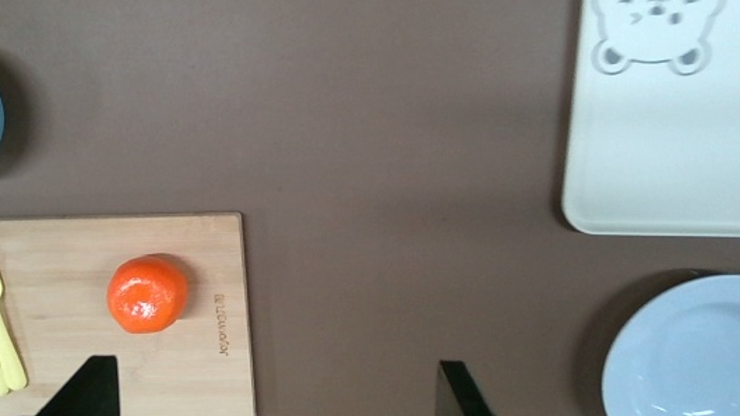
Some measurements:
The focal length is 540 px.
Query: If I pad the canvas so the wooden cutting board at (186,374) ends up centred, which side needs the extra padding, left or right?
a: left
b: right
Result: a: left
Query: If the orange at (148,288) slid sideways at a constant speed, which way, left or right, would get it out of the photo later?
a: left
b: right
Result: b: right
